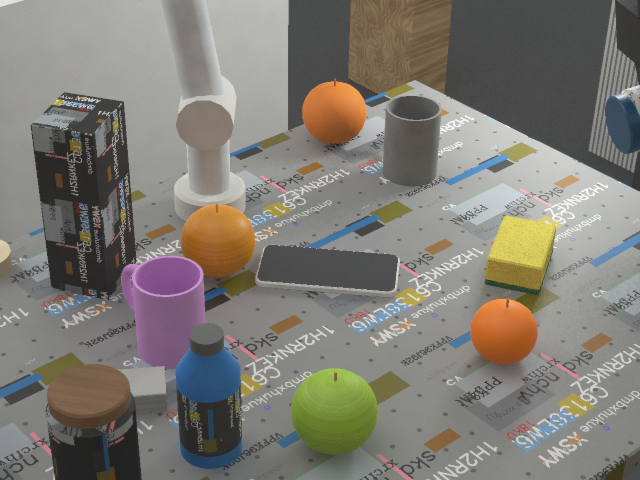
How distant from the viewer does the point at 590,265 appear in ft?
4.62

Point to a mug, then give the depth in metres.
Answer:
[164,312], 1.204 metres

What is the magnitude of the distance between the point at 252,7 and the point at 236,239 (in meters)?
0.70

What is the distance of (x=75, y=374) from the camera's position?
1019 mm

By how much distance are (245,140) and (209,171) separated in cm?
62.1

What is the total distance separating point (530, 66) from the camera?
335.6cm

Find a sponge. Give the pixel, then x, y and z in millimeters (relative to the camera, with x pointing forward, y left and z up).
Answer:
[520, 255], at (1358, -220, -17)

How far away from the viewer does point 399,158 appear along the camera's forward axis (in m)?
1.53

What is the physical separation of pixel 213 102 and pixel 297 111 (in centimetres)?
175.3

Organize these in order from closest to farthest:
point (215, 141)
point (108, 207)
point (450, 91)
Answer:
point (108, 207) < point (215, 141) < point (450, 91)

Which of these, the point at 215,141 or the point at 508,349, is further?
the point at 215,141

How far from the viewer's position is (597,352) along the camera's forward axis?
127.8 cm

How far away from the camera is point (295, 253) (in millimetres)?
1404

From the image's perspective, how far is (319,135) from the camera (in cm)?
160.2

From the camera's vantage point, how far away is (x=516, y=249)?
1.37 meters

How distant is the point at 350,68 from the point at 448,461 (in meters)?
2.21

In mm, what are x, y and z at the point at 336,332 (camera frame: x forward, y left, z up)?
(1298, -17, -97)

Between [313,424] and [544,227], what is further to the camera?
[544,227]

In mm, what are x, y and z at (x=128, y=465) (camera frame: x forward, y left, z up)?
(1025, 159, -187)
